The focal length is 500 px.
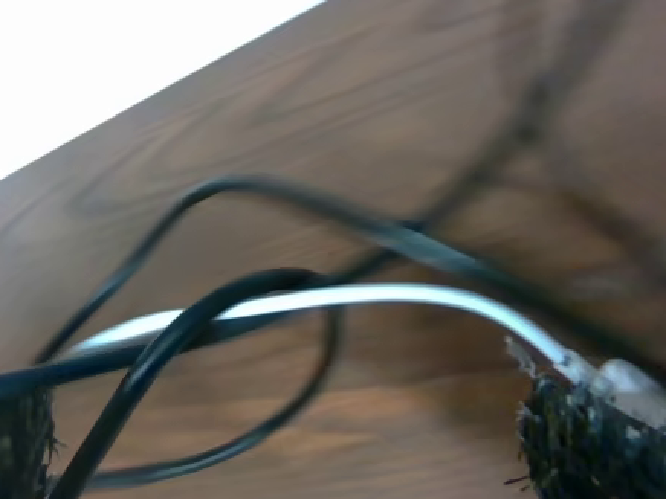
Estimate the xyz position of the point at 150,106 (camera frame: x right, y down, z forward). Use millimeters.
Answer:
(-175, -138, 457)

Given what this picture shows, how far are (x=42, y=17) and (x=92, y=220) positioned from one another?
0.176 metres

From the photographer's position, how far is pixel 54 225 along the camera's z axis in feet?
1.401

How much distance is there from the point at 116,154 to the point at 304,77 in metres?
0.195

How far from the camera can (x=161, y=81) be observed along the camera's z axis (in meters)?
0.456

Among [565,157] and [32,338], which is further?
[32,338]

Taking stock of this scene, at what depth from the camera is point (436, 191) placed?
279 millimetres

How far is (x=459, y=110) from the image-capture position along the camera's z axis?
0.983 ft

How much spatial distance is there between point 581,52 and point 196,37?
0.303 metres

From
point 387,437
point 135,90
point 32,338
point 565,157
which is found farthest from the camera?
point 135,90

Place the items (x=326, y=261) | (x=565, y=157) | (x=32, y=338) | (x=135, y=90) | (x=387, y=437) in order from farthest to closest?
(x=135, y=90) > (x=32, y=338) > (x=326, y=261) > (x=565, y=157) > (x=387, y=437)

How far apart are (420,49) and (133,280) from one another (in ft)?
0.839

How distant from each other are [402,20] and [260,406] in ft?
0.924

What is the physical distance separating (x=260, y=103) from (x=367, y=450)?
0.271m

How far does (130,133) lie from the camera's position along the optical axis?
448 mm

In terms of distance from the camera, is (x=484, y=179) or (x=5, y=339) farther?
(x=5, y=339)

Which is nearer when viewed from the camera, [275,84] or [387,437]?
[387,437]

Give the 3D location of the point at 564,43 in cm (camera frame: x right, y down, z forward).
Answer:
(12.9, -11.6, 29.3)

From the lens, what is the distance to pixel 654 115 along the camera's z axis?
25.0cm

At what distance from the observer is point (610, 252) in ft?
0.746

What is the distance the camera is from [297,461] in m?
0.235

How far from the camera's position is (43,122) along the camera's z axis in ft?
1.551

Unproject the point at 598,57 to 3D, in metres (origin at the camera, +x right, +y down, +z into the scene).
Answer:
(0.139, -0.102, 0.279)
